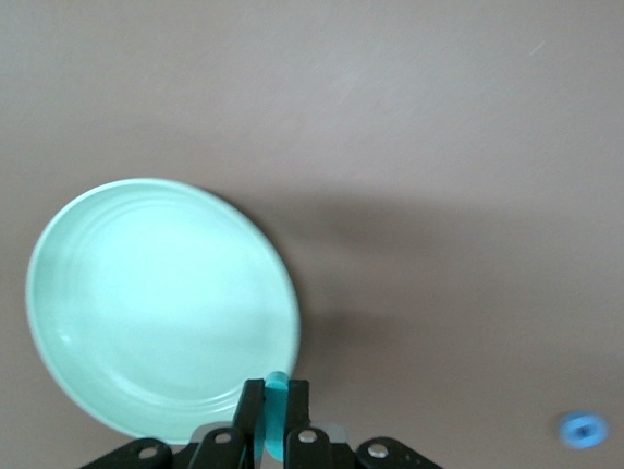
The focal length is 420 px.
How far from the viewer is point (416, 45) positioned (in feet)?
0.859

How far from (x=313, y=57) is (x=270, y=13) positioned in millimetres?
38

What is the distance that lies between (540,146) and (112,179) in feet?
0.947

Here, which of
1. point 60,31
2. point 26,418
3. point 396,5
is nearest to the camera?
point 396,5

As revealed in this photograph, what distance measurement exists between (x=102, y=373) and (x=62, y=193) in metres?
0.141

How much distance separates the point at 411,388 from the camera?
1.012ft

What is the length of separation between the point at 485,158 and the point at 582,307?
12.0 cm

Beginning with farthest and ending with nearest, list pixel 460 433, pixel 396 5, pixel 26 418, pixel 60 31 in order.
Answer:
pixel 26 418
pixel 460 433
pixel 60 31
pixel 396 5

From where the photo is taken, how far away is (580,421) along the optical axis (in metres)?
0.294

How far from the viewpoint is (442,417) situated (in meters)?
0.310

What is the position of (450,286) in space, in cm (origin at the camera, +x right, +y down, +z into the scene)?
(9.4, 3.6, 29.0)

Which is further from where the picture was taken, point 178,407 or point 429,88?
point 178,407

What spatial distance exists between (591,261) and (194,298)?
0.272 m

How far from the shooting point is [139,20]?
27.6cm

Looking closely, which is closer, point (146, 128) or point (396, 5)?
point (396, 5)

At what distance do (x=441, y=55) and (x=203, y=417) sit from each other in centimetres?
30.0

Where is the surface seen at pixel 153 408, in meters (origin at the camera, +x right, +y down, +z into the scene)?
(-0.123, 0.135, 0.319)

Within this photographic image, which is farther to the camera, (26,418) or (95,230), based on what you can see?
(26,418)

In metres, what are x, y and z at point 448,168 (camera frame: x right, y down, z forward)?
(0.087, -0.042, 0.275)

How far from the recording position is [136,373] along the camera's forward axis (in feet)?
1.059

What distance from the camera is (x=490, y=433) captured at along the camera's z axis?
1.014 feet

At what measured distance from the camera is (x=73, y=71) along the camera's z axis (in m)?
0.288

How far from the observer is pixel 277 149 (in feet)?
0.930
